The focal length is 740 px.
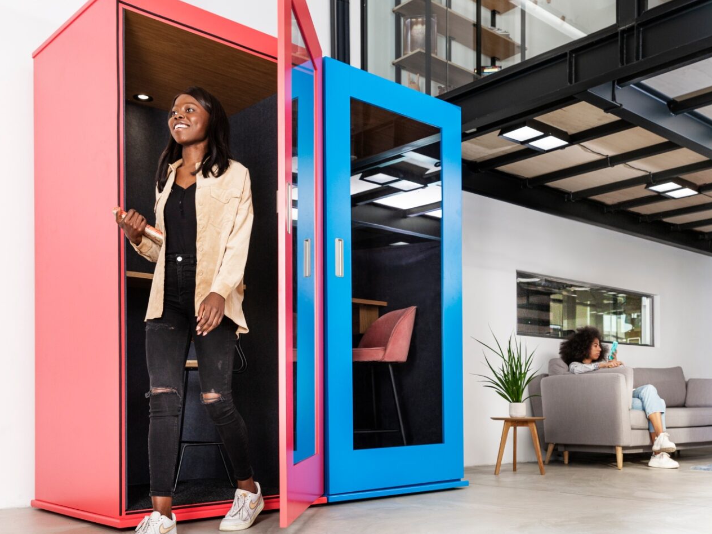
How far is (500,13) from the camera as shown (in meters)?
5.08

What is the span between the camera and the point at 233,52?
3.49 metres

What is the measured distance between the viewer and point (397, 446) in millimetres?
3958

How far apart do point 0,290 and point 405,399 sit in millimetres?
2107

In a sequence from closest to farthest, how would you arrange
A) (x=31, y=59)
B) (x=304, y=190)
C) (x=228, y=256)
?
1. (x=228, y=256)
2. (x=304, y=190)
3. (x=31, y=59)

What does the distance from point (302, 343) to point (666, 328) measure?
21.5ft

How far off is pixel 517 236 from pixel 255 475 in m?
3.79

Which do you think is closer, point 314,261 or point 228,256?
point 228,256

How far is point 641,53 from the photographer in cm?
414

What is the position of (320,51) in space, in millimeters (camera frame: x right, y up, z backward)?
(-180, 1111, -3848)

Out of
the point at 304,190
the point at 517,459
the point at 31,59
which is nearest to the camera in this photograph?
the point at 304,190

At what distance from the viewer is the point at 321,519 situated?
127 inches

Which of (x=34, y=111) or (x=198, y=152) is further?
(x=34, y=111)

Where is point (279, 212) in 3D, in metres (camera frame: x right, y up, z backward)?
(-0.28, 0.20, -2.79)

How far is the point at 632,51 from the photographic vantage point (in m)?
4.18

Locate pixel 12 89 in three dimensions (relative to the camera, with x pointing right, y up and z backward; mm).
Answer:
(-1699, 880, -3841)

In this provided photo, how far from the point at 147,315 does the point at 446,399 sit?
1.98 metres

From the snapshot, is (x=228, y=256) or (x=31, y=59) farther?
(x=31, y=59)

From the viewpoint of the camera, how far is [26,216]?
12.5 feet

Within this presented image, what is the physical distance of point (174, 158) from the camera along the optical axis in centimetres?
303

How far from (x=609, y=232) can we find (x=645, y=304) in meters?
1.08

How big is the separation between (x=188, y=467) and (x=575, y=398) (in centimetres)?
332

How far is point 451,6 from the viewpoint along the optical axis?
5354mm
